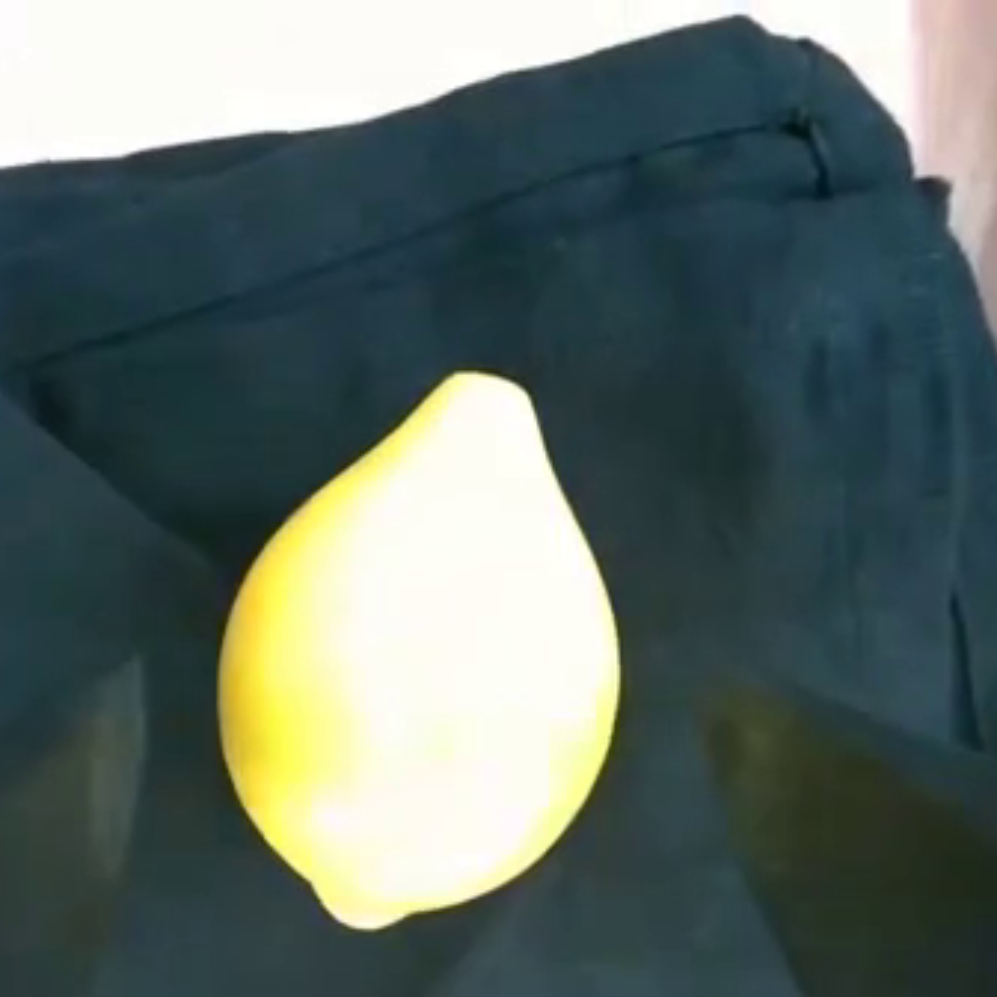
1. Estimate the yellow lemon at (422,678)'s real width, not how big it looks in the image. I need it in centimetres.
About 4.2 cm, judging by the image.
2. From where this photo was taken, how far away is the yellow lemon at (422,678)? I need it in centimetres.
Around 9.2 cm.
